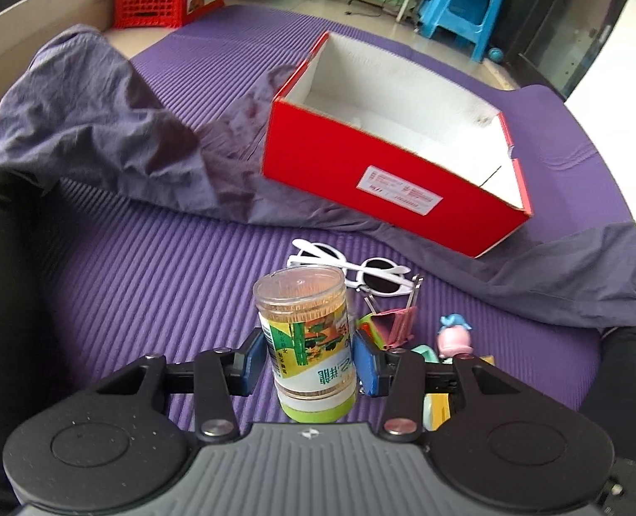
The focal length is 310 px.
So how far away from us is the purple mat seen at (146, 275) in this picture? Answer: 0.245 m
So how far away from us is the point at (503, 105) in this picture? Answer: 0.762 m
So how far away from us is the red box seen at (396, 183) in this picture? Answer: 0.283 m
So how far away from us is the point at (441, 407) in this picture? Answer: 0.205 m
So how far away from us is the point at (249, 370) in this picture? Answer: 0.099 m
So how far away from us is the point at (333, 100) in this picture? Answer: 0.426 m
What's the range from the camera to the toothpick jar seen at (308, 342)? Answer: 0.119 m
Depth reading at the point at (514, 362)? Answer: 0.291 m
